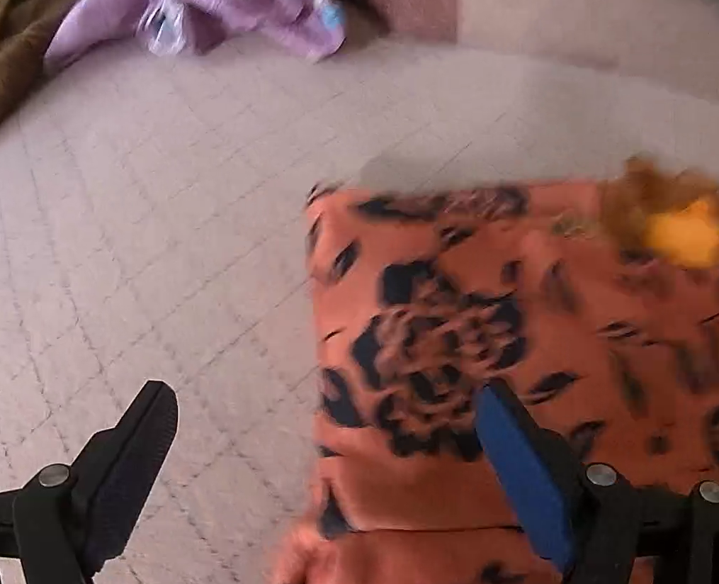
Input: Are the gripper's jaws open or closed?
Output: The gripper is open.
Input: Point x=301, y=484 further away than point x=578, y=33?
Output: No.
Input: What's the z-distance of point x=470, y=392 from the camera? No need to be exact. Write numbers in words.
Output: Fifteen centimetres.
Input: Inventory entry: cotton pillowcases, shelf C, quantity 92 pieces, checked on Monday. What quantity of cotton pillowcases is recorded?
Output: 92 pieces
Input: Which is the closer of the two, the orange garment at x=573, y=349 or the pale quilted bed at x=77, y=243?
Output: The orange garment.
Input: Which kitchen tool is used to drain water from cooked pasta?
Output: A colander
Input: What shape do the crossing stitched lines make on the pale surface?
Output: Diamonds
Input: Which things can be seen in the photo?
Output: Orange floral fabric, purple cloth, brown cloth, a brown and yellow-orange item, a pale quilted surface, gripper jaws
